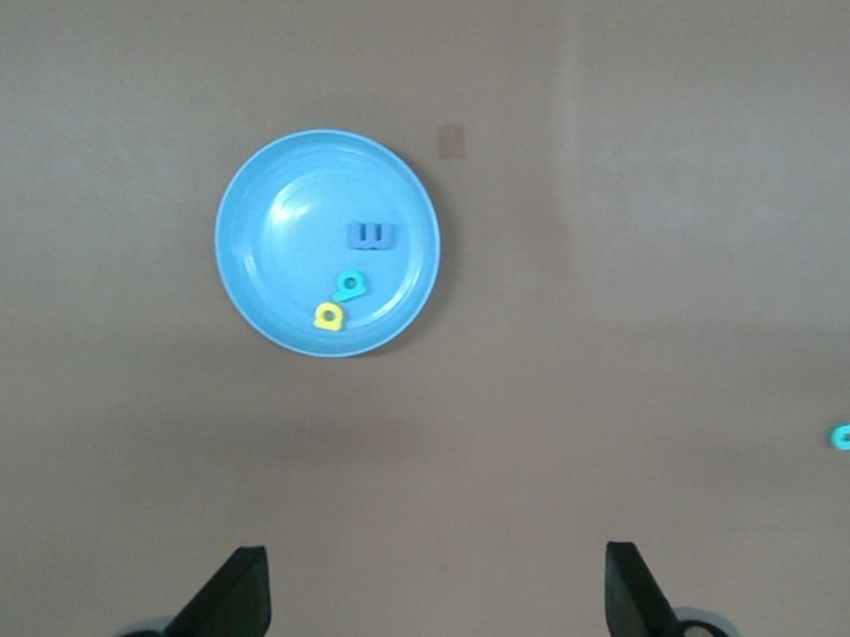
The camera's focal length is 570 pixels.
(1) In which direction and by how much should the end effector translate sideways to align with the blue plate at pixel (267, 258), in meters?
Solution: Probably 0.181 meters left.
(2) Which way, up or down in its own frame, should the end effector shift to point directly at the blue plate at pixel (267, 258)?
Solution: Shift up.
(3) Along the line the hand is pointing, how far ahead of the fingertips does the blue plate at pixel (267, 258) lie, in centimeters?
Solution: 36.6 centimeters in the pointing direction.
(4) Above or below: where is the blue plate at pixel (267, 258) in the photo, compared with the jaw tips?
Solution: The blue plate at pixel (267, 258) appears above the jaw tips in the photo.
